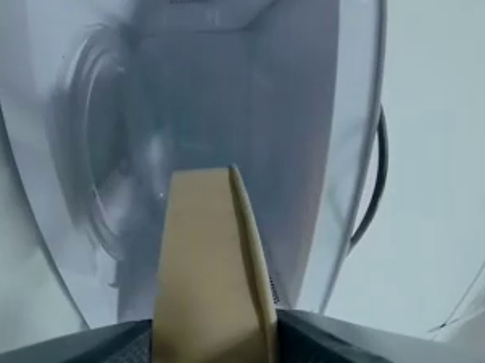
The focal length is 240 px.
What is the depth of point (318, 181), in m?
0.173
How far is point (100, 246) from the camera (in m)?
0.211
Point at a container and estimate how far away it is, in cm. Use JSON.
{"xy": [213, 296], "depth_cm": 9.8}
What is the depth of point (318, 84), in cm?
15.6
